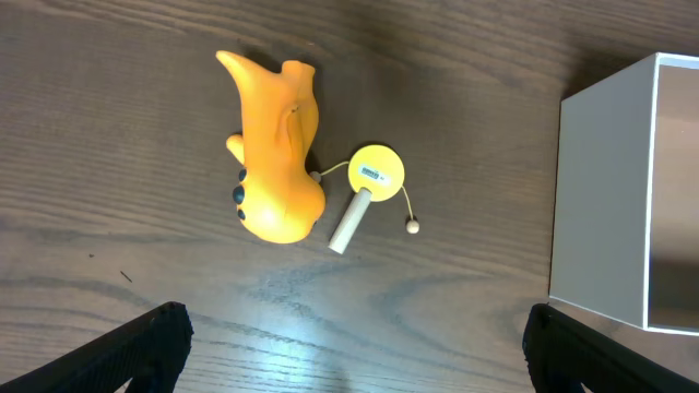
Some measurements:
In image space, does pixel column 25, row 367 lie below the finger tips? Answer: Yes.
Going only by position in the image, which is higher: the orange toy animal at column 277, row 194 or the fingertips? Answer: The orange toy animal at column 277, row 194 is higher in the image.
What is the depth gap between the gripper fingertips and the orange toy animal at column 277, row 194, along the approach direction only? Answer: Around 156 mm forward.
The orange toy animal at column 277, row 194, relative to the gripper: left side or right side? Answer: Pretty sure it's left.
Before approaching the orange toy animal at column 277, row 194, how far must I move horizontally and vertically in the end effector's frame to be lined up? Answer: It's 52 mm left and 37 mm down.
